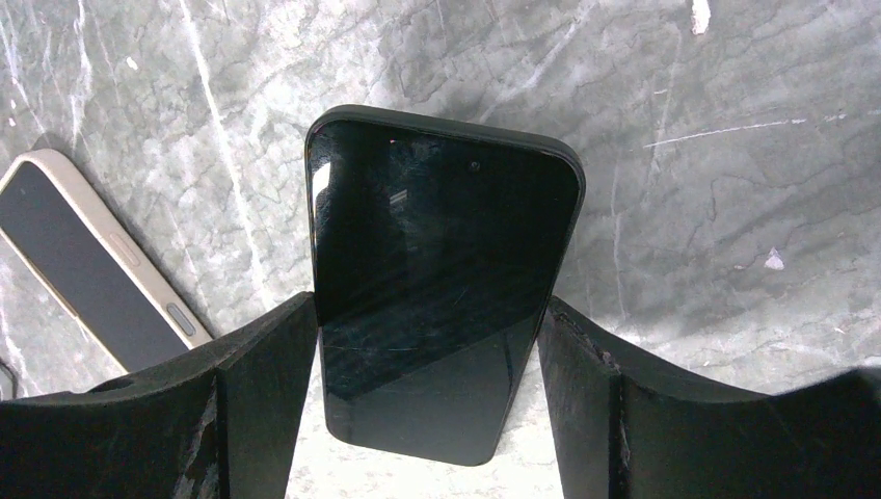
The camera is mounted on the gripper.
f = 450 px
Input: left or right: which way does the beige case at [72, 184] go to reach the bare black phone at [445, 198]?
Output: right
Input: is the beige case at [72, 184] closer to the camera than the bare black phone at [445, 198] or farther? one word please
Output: farther
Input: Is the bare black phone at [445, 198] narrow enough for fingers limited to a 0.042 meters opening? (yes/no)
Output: no
